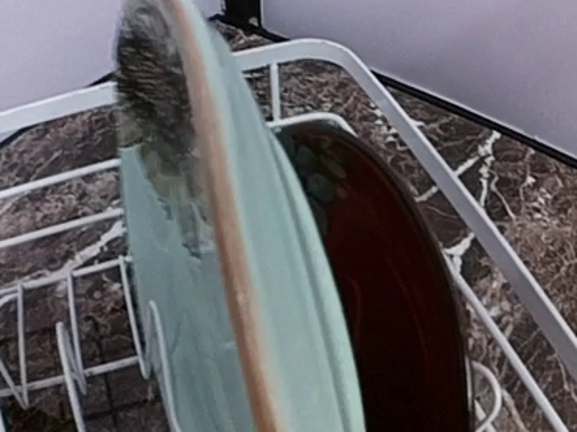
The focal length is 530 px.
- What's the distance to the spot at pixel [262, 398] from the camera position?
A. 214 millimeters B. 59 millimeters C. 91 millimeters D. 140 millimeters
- B
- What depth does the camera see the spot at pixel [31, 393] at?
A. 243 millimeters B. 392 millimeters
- A
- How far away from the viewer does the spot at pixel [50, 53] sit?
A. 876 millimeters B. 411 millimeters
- B
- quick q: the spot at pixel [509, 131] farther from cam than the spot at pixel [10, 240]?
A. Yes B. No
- A
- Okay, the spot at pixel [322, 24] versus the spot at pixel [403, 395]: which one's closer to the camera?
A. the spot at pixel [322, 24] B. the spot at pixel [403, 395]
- B
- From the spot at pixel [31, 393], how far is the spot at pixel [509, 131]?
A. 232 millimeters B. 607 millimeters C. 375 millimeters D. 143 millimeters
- C
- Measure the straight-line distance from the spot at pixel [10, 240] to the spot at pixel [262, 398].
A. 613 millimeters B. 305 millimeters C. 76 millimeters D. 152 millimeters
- B
